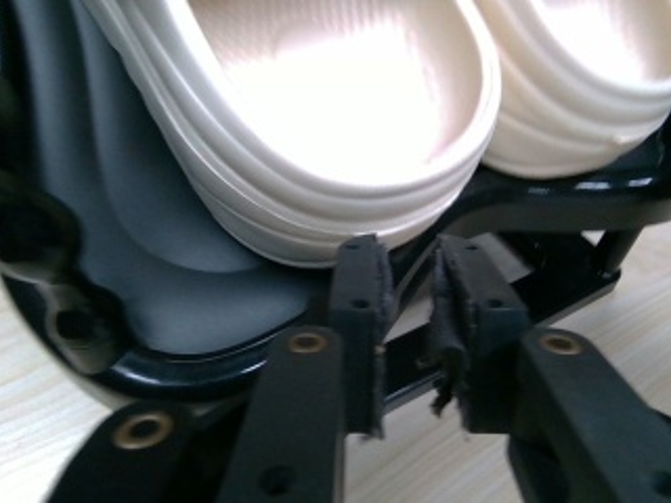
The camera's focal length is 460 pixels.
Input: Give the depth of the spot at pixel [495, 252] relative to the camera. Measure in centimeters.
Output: 29.0 cm.
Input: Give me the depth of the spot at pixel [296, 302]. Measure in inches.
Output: About 4.9 in from the camera.
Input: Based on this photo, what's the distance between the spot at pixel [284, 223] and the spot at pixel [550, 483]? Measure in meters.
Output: Roughly 0.084 m in a straight line.
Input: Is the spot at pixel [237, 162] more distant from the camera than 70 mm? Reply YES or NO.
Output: YES
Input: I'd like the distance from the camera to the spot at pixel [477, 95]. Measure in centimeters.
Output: Maybe 12.8 cm.
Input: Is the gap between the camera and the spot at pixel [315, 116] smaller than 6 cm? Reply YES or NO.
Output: NO
